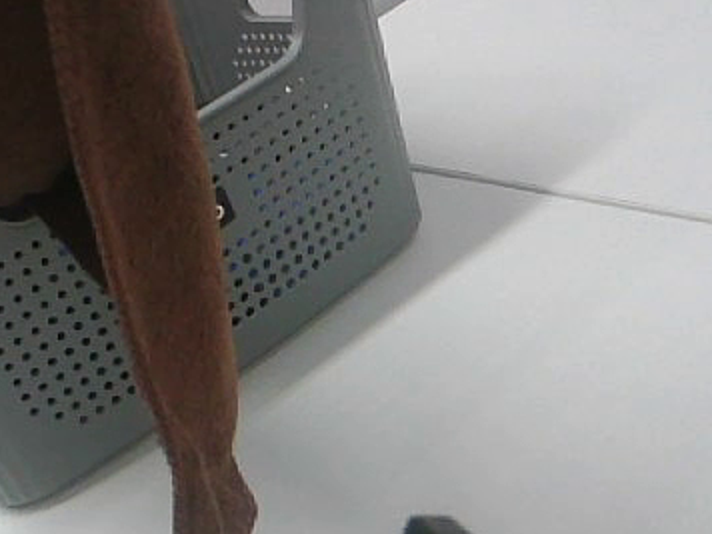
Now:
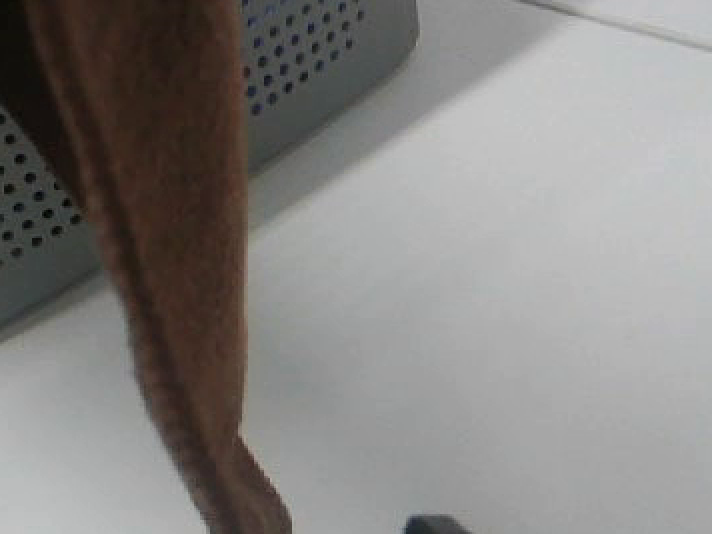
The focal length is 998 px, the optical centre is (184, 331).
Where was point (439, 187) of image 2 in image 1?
[448, 335]
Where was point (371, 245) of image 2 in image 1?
[395, 384]
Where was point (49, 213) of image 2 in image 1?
[125, 375]
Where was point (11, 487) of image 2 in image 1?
out of view
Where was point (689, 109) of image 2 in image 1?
[646, 260]
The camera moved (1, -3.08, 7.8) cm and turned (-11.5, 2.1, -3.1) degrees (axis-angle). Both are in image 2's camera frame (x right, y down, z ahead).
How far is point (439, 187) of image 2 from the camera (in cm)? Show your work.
Same point in image 1: (448, 335)
Lens distortion: small
Corrected for the turn = (448, 335) rotated by (11.5, -2.1, 3.1) degrees = (418, 147)
Disparity in y = 147 - 187 = -40 px
Pixels from centre = 147 - 331 = -184 px
Depth = (focal length × move down - pixels from centre × move ahead) / disparity = (998 × (-3.08) - (-184) × 7.8) / (-40) = (-3073.84 - (-1435.2)) / (-40) = -1638.64 / (-40) = 41.0 cm
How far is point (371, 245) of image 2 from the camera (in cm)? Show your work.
Same point in image 1: (395, 384)
Lens distortion: small
Corrected for the turn = (395, 384) rotated by (11.5, -2.1, 3.1) degrees = (361, 193)
Disparity in y = 193 - 245 = -52 px
Pixels from centre = 193 - 331 = -138 px
Depth = (focal length × move down - pixels from centre × move ahead) / disparity = (998 × (-3.08) - (-138) × 7.8) / (-52) = (-3073.84 - (-1076.4)) / (-52) = -1997.44 / (-52) = 38.4 cm
